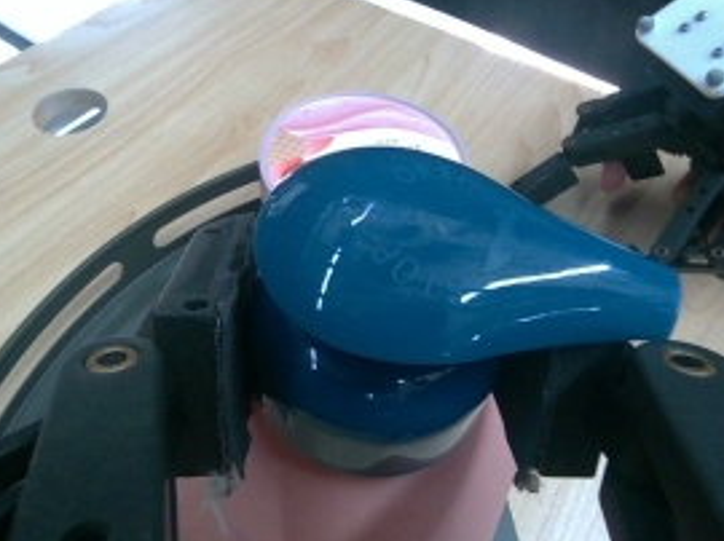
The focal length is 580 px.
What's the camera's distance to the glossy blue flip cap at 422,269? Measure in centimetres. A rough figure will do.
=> 8cm.
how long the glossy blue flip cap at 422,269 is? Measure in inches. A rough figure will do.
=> 2in.
